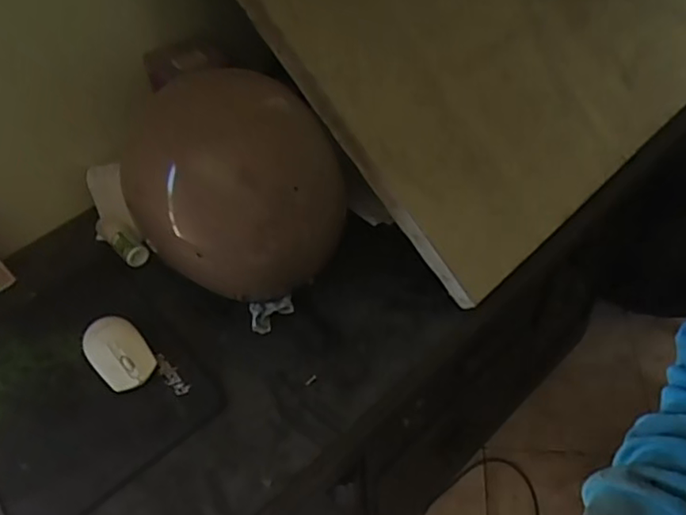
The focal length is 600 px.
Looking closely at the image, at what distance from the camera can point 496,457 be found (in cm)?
142.8

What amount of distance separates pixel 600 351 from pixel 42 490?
1354mm

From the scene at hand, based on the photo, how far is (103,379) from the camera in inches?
25.95

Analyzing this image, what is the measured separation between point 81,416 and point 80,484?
0.246 feet

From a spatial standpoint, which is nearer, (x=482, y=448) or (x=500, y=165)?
(x=500, y=165)

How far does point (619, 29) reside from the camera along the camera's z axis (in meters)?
0.92

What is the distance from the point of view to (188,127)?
67.6 centimetres

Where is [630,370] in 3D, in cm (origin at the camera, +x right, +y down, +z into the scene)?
(74.0, 29.1, 154.9)

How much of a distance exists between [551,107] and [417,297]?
32.5 cm

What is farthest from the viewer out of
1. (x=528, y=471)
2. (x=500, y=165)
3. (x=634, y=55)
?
(x=528, y=471)

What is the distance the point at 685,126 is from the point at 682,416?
695 mm

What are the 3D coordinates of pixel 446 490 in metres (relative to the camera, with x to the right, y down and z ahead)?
(0.228, 0.514, 1.325)

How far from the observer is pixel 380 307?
2.376 ft

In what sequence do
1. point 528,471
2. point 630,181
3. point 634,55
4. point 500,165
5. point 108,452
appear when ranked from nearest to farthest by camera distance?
1. point 108,452
2. point 500,165
3. point 630,181
4. point 634,55
5. point 528,471

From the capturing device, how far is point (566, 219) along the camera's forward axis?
0.78m

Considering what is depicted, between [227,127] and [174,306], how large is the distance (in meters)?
0.23

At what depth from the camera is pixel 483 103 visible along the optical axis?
748 mm

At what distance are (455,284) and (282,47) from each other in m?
0.33

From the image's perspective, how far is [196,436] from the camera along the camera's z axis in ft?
2.02

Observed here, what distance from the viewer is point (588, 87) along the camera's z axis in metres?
0.88

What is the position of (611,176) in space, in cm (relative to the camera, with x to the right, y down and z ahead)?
(36.4, -11.0, 81.5)

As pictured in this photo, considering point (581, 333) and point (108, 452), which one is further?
point (581, 333)

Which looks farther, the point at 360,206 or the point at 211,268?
the point at 360,206
